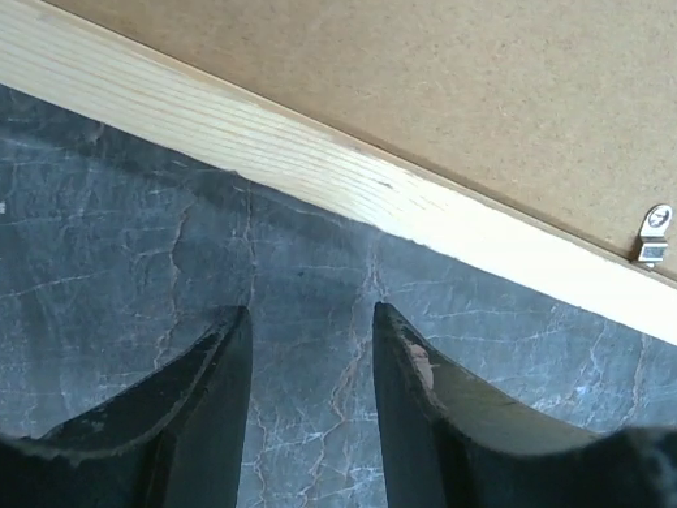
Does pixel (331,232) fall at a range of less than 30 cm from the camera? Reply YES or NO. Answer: YES
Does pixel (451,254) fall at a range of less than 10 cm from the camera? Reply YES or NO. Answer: NO
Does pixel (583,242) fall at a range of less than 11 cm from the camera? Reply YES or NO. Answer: NO
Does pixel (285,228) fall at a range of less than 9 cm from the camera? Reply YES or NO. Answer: NO
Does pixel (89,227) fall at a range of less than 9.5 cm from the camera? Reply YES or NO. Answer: NO
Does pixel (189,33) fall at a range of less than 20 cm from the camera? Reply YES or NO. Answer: YES
